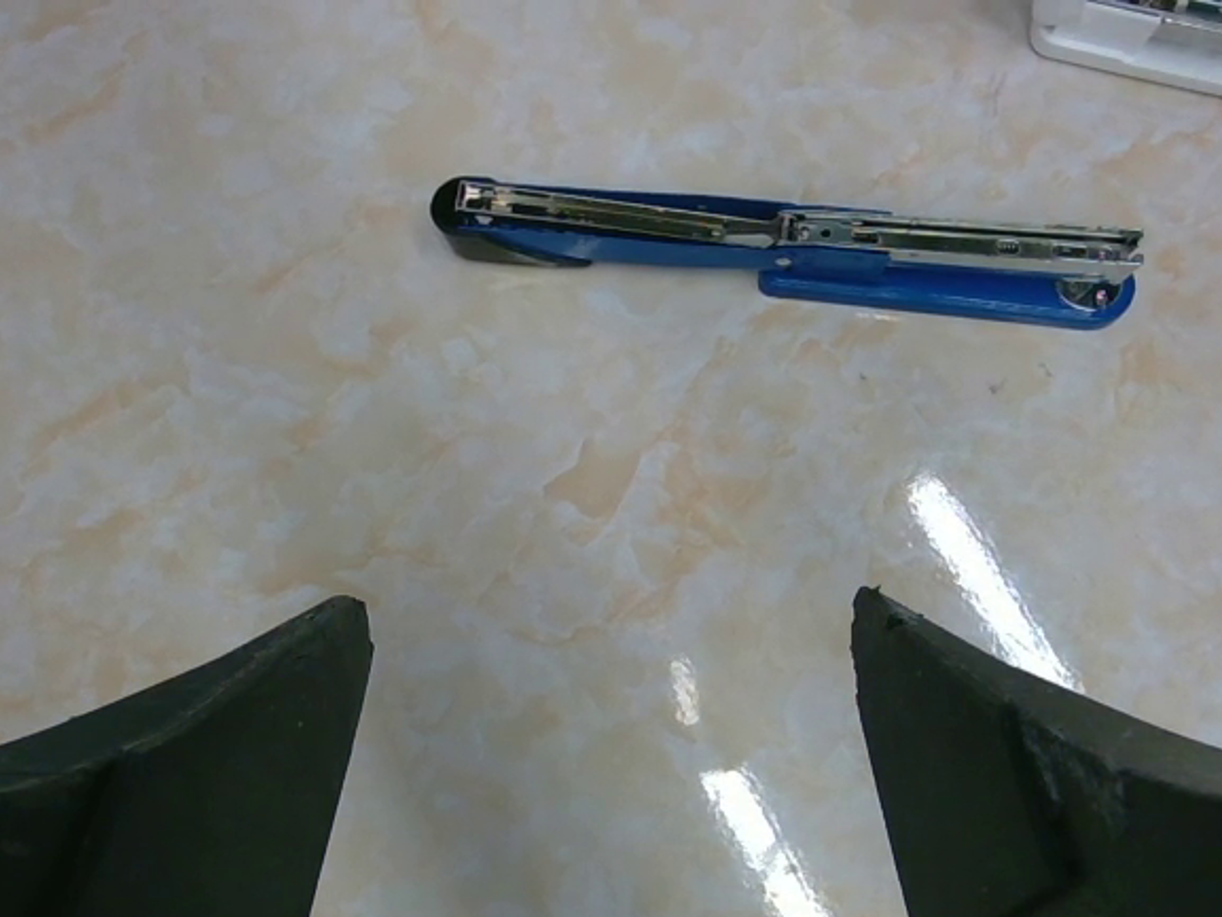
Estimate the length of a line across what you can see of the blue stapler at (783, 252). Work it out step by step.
True size ≈ 27.8 cm
Endpoints: (437, 225), (1134, 281)
Apparent size = √((1134 - 437)² + (281 - 225)²) = 699 px
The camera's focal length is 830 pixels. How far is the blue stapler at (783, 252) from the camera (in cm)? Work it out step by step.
Depth = focal length × true size / apparent size = 830 × 27.8 / 699 = 33.0 cm
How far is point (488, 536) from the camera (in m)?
0.336
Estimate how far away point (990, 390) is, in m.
0.339
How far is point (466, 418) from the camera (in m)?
0.346
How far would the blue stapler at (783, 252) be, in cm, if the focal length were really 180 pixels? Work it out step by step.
Depth = focal length × true size / apparent size = 180 × 27.8 / 699 = 7.2 cm
